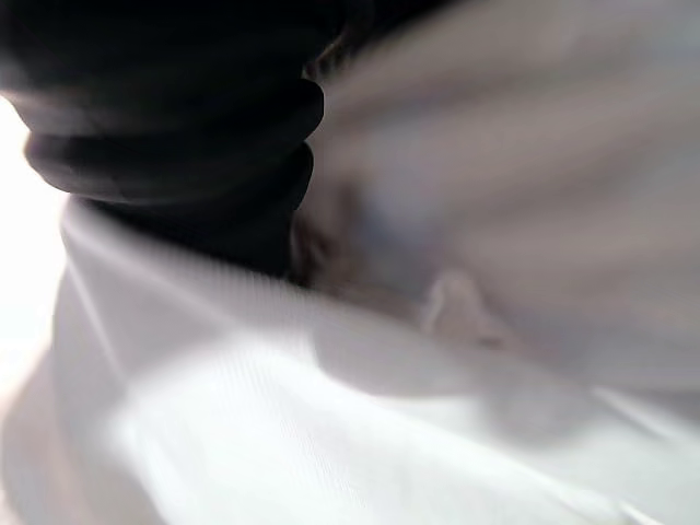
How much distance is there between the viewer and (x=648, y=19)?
74 mm

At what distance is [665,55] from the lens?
7.7 cm

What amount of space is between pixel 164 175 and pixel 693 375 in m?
0.129

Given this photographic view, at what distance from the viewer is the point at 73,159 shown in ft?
0.203

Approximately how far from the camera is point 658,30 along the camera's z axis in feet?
0.245

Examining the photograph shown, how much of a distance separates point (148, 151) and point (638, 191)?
4.11 inches

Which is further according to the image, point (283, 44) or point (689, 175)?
point (689, 175)

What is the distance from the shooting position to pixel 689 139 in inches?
3.49

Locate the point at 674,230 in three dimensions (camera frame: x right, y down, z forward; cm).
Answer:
(7.6, -1.1, 7.6)

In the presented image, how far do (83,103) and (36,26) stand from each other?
0.039 feet

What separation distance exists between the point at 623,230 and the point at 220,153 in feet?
0.292

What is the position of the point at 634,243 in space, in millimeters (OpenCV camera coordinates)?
(69, -8, 78)

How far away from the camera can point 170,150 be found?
0.198 feet

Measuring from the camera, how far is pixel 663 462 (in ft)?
0.221

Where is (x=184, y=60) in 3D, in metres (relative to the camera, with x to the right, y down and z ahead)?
(-0.023, -0.034, 0.053)

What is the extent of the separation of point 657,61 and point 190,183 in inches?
4.25

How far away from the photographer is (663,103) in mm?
86

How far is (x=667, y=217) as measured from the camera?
0.253 ft

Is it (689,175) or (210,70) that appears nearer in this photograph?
(210,70)

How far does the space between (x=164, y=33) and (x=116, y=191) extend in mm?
29
